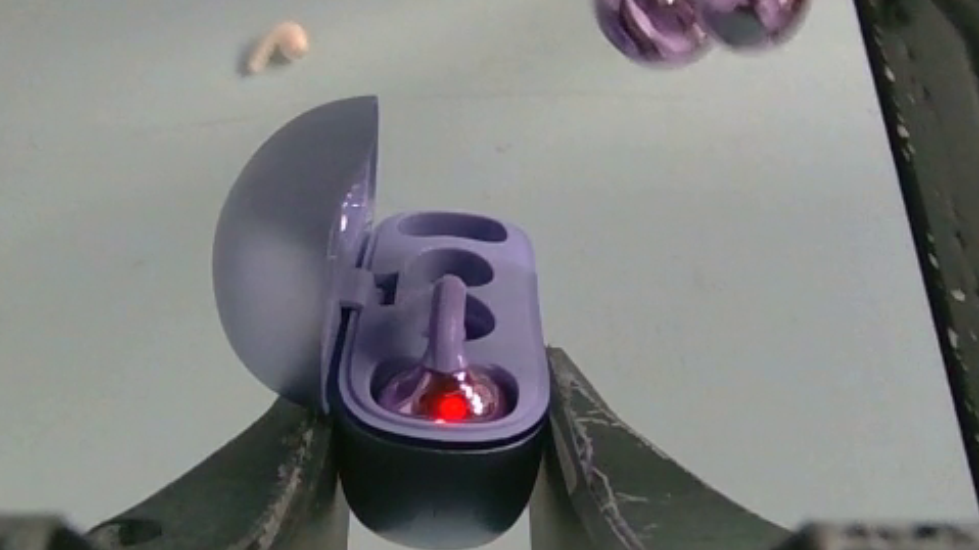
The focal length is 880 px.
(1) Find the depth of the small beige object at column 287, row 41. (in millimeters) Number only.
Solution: 425
